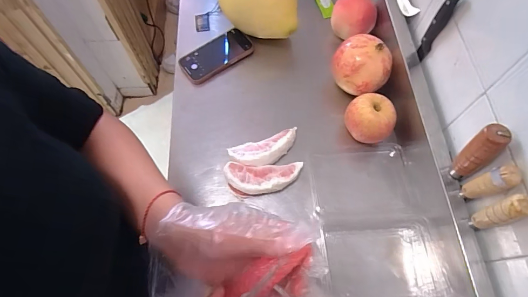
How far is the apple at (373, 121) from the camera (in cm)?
56.1
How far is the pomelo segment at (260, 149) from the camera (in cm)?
55.7
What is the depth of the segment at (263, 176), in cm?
53.4
